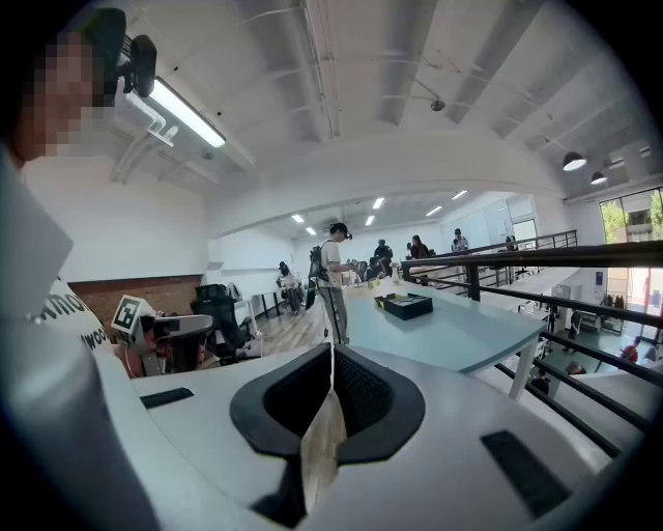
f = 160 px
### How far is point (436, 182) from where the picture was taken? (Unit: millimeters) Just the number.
2229

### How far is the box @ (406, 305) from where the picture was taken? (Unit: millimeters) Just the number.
751

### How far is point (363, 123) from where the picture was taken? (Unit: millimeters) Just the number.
2228

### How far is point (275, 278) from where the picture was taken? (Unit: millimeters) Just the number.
5111

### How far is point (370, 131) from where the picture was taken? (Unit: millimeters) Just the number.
2255

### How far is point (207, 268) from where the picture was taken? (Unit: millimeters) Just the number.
2529

